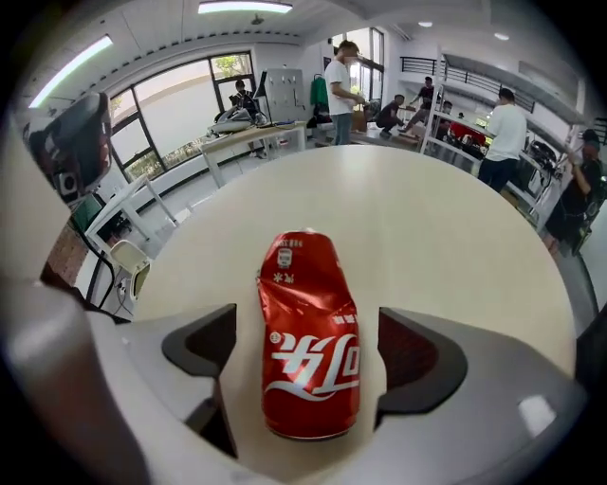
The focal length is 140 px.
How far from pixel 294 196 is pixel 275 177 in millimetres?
106

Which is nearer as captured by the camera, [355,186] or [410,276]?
[410,276]

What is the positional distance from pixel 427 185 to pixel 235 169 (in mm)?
3196

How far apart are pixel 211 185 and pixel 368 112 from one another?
13.438 feet

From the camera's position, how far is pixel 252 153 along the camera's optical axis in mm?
2998

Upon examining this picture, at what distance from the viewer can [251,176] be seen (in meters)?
0.329

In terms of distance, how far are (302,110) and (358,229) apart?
4107 mm

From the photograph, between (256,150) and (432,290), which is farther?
(256,150)

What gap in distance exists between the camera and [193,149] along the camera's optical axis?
2438mm

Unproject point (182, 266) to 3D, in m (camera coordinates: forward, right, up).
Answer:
(0.160, -0.176, -0.040)

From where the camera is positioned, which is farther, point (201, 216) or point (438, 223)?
point (201, 216)

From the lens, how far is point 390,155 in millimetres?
395

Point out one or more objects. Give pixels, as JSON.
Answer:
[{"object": "dented red soda can", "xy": [309, 351]}]

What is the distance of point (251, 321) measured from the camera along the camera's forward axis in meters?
0.117

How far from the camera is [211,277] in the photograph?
0.496 ft

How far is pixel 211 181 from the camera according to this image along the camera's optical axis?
7.636 feet

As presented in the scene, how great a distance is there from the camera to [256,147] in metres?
3.166

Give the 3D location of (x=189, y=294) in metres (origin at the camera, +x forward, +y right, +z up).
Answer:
(0.136, -0.143, -0.067)
